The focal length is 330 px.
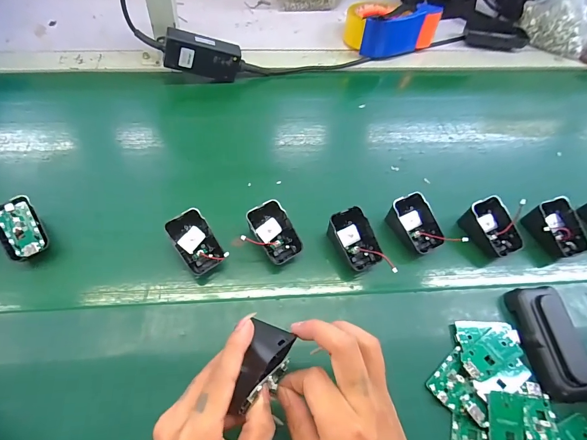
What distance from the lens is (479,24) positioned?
774 millimetres

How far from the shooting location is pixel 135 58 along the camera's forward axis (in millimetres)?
537

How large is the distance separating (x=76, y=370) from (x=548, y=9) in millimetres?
946

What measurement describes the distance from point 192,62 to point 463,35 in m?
0.517

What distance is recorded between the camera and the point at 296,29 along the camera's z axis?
648mm

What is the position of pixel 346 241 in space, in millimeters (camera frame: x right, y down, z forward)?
(58, 25, 391)

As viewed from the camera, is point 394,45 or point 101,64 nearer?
point 101,64

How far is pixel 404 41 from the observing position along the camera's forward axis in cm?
61.6

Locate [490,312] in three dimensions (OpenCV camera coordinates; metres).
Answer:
(0.212, 0.102, 0.388)

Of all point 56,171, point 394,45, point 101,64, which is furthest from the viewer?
point 394,45

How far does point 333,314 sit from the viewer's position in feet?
1.173

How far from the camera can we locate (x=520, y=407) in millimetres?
334

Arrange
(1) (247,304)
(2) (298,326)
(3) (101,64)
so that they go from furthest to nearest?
(3) (101,64)
(1) (247,304)
(2) (298,326)

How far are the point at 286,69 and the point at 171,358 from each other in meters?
0.473

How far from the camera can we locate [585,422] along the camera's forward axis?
1.124 ft

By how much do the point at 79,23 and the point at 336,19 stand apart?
1.644 ft

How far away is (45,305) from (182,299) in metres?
0.165

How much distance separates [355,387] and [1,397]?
1.019 ft

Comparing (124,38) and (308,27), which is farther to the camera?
(308,27)

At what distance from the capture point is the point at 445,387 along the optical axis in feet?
1.109

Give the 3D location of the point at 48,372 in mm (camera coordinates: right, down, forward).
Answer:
(-231, 144, 286)

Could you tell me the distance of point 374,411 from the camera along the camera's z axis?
225mm
